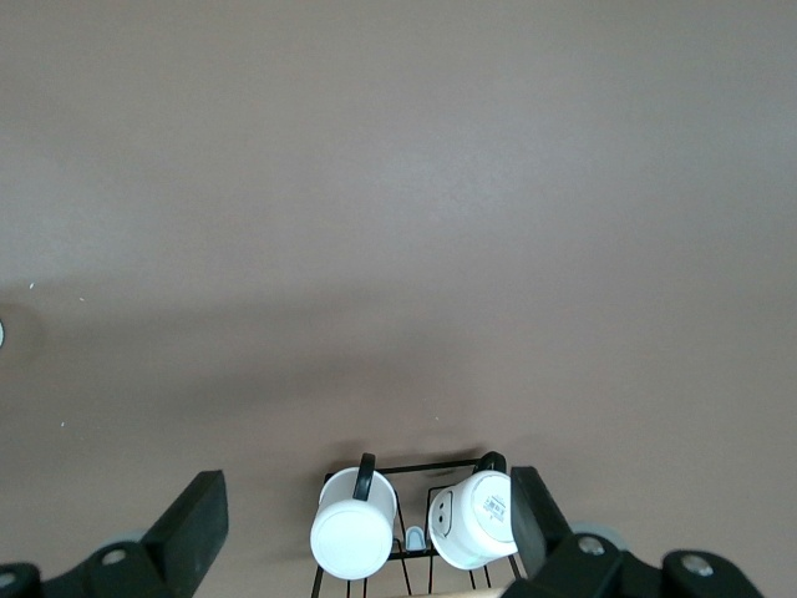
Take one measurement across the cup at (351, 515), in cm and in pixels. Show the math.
Actual size ≈ 8.1 cm
Edges: (319, 507), (393, 526)
Apparent size = √((393 − 319)² + (526 − 507)²) = 76 px
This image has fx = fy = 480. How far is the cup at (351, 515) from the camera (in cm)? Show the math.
Depth = focal length × actual size / apparent size = 480 × 8.1 / 76 = 51.2 cm
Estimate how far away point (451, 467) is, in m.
0.643
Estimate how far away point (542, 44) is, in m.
0.567
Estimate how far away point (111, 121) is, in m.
0.571
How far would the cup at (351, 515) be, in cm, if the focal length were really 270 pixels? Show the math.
Depth = focal length × actual size / apparent size = 270 × 8.1 / 76 = 28.8 cm
